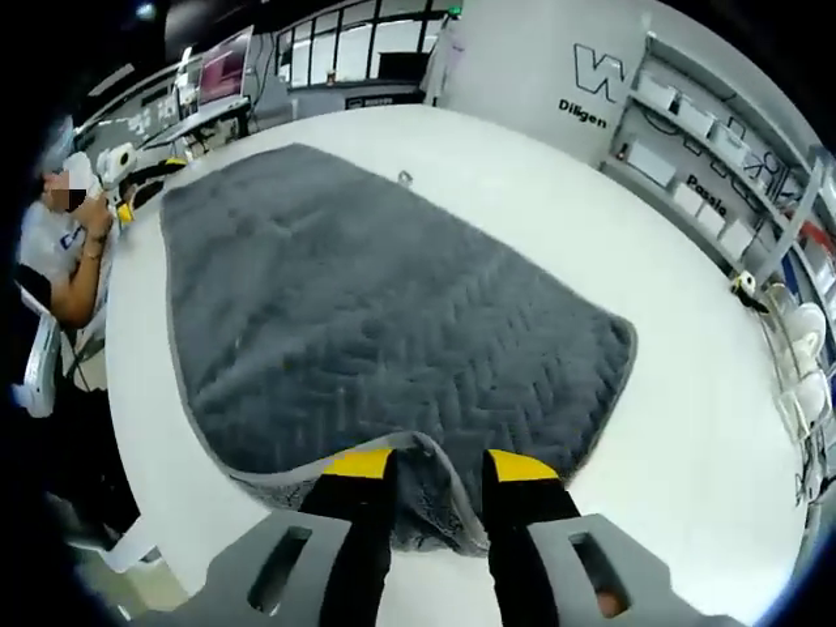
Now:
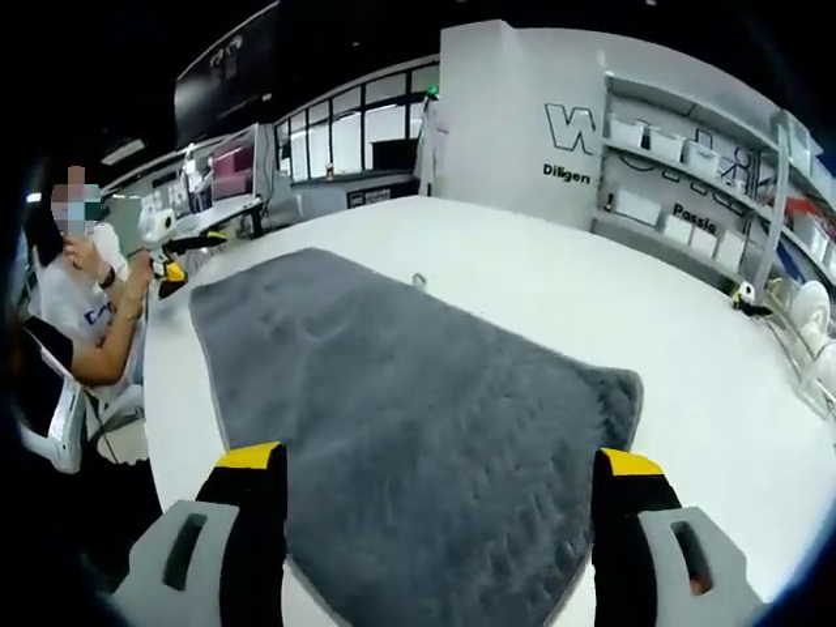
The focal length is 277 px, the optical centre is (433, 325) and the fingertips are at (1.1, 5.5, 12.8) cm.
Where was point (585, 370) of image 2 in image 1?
[578, 300]
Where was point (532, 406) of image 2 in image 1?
[516, 323]
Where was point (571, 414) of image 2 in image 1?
[559, 341]
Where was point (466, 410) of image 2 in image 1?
[440, 316]
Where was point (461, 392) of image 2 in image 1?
[436, 295]
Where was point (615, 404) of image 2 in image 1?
[606, 346]
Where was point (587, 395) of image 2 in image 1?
[578, 326]
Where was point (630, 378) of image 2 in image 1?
[623, 324]
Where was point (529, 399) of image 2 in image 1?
[514, 314]
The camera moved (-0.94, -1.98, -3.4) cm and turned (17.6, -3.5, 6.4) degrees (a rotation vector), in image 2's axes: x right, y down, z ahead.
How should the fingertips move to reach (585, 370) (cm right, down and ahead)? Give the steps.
In image 1: (578, 300)
Lens distortion: too large to triangulate
Depth ≈ 27.3 cm
Right of the camera ≈ 16.9 cm
Down from the camera ≈ 4.9 cm
From the fingertips = (right, down, depth) - fingertips = (16.9, 4.9, 27.3) - (1.1, 5.5, 12.8) = (15.8, -0.6, 14.5) cm
Between the fingers? no
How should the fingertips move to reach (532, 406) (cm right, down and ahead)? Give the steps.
In image 1: (516, 323)
Lens distortion: too large to triangulate
Depth ≈ 23.7 cm
Right of the camera ≈ 9.2 cm
Down from the camera ≈ 7.5 cm
From the fingertips = (right, down, depth) - fingertips = (9.2, 7.5, 23.7) - (1.1, 5.5, 12.8) = (8.1, 2.0, 10.9) cm
Between the fingers? no
